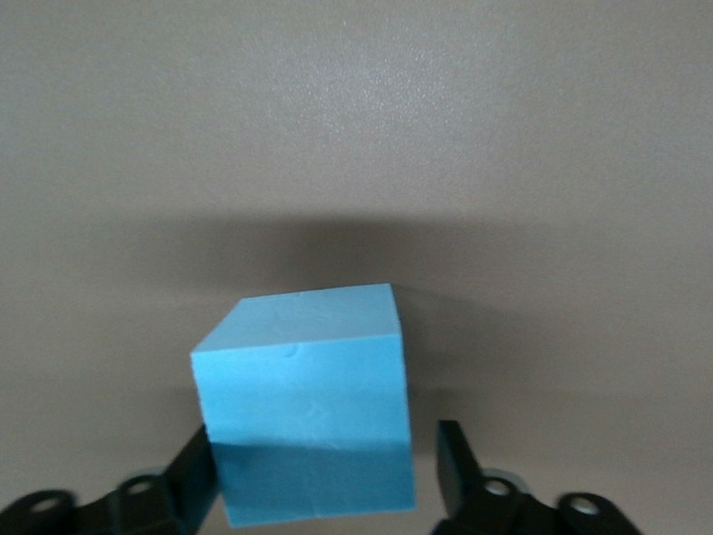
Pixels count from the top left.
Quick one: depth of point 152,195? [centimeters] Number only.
15.3

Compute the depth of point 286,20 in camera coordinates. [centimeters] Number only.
13.8

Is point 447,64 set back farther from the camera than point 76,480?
no

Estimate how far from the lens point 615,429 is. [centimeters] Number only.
17.7

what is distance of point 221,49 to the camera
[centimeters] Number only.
14.0

